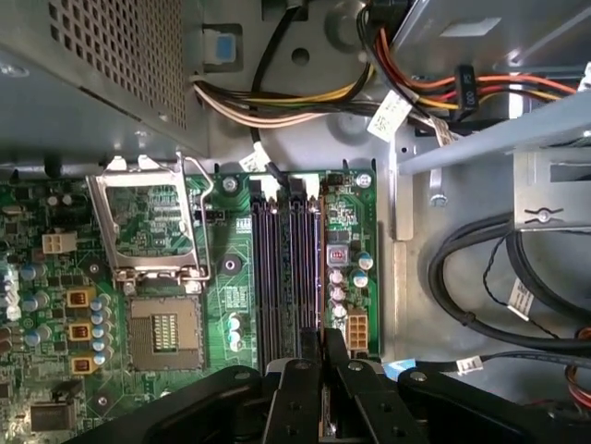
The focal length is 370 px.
Q: In this picture, how far from the camera is the spot at (150, 178) (inches)?
A: 6.7 in
Q: Would you say the spot at (426, 70) sits under 4 in away from the camera? Reply YES or NO.
A: NO
Q: Determine the distance from the spot at (272, 396) to the spot at (150, 178). [inches]
A: 4.6 in
Q: Is the spot at (224, 314) at less than 3 in from the camera? Reply YES or NO.
A: NO
Q: Estimate depth: the spot at (213, 63). [inches]
A: 7.9 in
Q: Quick one: depth of the spot at (501, 222) (inches)?
A: 7.8 in
Q: What depth does the camera see the spot at (272, 396) at (inches)?
A: 4.1 in
Q: Distance between the spot at (496, 283) and the spot at (213, 63) please
[inches]
A: 8.1 in
